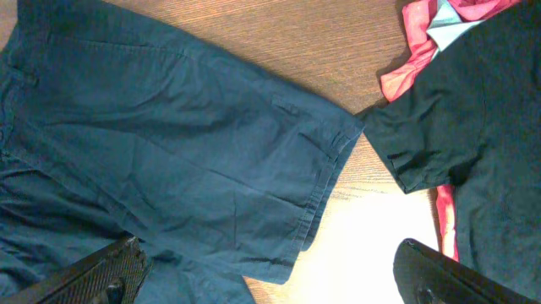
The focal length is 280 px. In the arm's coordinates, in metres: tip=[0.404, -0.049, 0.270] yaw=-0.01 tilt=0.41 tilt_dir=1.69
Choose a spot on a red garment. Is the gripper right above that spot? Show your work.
Red garment: at (423, 51)
Going straight down, the gripper lands at: (280, 173)
Error right in the picture ≈ 0.177 m
Error up in the picture ≈ 0.158 m
Picture right, in the arm's axes = (cos(yaw), sin(yaw)) = (cos(-0.01), sin(-0.01)) = (1.000, -0.010)
Picture up, in the arm's axes = (-sin(yaw), cos(yaw)) = (0.010, 1.000)
Move = error right × picture right + error up × picture up = 0.177 × (1.000, -0.010) + 0.158 × (0.010, 1.000) = (0.179, 0.156) m
Target = tip + move = (0.404, -0.049) + (0.179, 0.156) = (0.583, 0.107) m
Distance to move = √(0.179² + 0.156²) = 0.237 m
Lined up (within 0.02 m)? 0.237 ≥ 0.02, so no
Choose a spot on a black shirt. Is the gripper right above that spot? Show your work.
Black shirt: at (473, 127)
Going straight down, the gripper lands at: (280, 173)
Error right in the picture ≈ 0.242 m
Error up in the picture ≈ 0.063 m
Picture right, in the arm's axes = (cos(yaw), sin(yaw)) = (cos(-0.01), sin(-0.01)) = (1.000, -0.010)
Picture up, in the arm's axes = (-sin(yaw), cos(yaw)) = (0.010, 1.000)
Move = error right × picture right + error up × picture up = 0.242 × (1.000, -0.010) + 0.063 × (0.010, 1.000) = (0.243, 0.061) m
Target = tip + move = (0.404, -0.049) + (0.243, 0.061) = (0.647, 0.012) m
Distance to move = √(0.243² + 0.061²) = 0.251 m
Lined up (within 0.02 m)? 0.251 ≥ 0.02, so no
